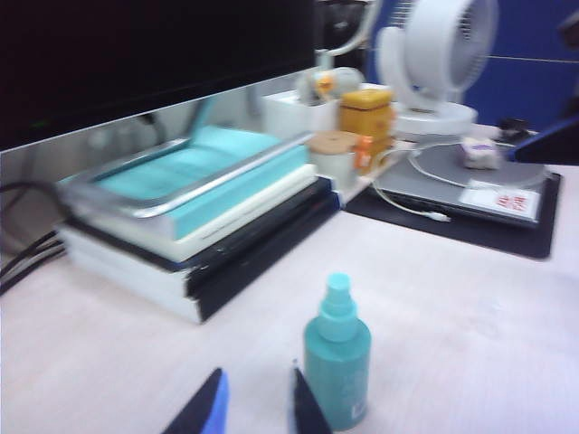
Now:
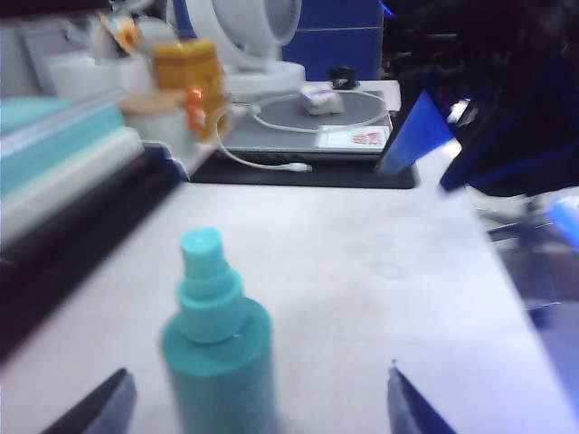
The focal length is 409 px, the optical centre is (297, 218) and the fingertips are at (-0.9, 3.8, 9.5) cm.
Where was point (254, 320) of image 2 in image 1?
[361, 336]
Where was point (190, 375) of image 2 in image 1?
[317, 356]
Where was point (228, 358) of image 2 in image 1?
[340, 353]
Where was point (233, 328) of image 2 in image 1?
[347, 337]
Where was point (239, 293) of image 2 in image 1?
[354, 317]
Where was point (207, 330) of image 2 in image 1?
[331, 333]
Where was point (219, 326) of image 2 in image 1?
[338, 333]
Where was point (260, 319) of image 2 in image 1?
[364, 336]
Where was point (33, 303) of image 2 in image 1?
[233, 282]
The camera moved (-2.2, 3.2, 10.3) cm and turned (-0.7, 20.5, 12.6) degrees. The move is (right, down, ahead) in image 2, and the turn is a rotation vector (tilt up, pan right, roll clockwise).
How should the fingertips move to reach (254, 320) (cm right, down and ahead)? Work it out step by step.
Match in image 1: (361, 336)
Lens distortion: small
With the camera's turn undone = (361, 336) rotated by (0.7, -20.5, -12.6) degrees = (238, 330)
Shift in x = 238 - 254 = -16 px
Pixels from centre = 238 - 297 = -59 px
Depth = (focal length * move right - pixels from centre * move ahead) / shift = (409 * (-2.2) - (-59) * 10.3) / (-16) = (-899.8 - (-607.7)) / (-16) = -292.1 / (-16) = 18.3 cm
Right of the camera = (x - centre x) * depth / focal length = (254 - 297) * 18.3 / 409 = -1.9 cm
Down from the camera = (y - centre y) * depth / focal length = (320 - 218) * 18.3 / 409 = 4.6 cm
From the fingertips = (right, down, depth) - fingertips = (-1.9, 4.6, 18.3) - (-0.9, 3.8, 9.5) = (-1.0, 0.8, 8.8) cm
Between the fingers? no
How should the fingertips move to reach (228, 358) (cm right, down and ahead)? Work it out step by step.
Match in image 1: (340, 353)
Lens distortion: small
With the camera's turn undone = (340, 353) rotated by (0.7, -20.5, -12.6) degrees = (221, 353)
Shift in x = 221 - 228 = -7 px, too small to triangulate
Estimated depth ~ 16.0 cm
Right of the camera = (x - centre x) * depth / focal length = (228 - 297) * 16.0 / 409 = -2.7 cm
Down from the camera = (y - centre y) * depth / focal length = (358 - 218) * 16.0 / 409 = 5.5 cm
From the fingertips = (right, down, depth) - fingertips = (-2.7, 5.5, 16.0) - (-0.9, 3.8, 9.5) = (-1.8, 1.7, 6.5) cm
Between the fingers? no
